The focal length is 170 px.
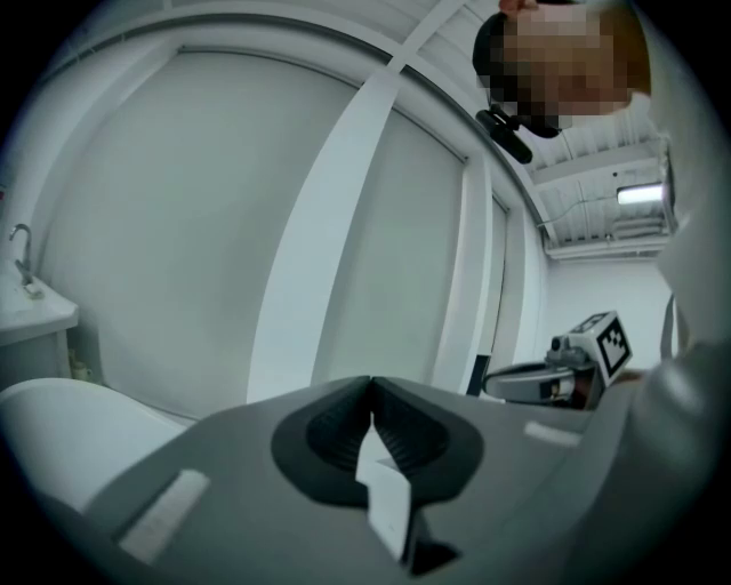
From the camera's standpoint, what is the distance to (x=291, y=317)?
52.1cm

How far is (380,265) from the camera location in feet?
2.829

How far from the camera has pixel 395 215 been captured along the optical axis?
0.902 meters

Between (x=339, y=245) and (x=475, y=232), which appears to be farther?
(x=475, y=232)

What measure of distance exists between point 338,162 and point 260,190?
34.8 cm

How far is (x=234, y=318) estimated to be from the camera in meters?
0.571

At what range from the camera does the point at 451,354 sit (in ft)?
3.251

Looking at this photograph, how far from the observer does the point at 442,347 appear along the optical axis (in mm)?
1057

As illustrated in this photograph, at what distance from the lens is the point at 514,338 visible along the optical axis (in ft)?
4.383

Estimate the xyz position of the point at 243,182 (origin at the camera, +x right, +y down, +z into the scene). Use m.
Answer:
(-0.526, -0.467, 0.564)

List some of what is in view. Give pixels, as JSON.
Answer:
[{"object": "tap", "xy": [24, 272]}]

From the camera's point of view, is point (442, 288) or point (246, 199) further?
point (442, 288)

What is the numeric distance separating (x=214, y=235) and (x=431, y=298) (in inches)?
44.97

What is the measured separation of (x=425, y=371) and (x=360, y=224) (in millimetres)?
963

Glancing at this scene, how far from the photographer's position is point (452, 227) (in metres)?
1.125

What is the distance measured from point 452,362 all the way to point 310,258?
3.277 feet

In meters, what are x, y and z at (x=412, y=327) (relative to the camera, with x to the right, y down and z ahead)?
(0.259, 0.204, 0.964)

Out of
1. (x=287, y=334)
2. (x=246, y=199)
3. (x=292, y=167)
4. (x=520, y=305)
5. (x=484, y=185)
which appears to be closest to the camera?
(x=287, y=334)
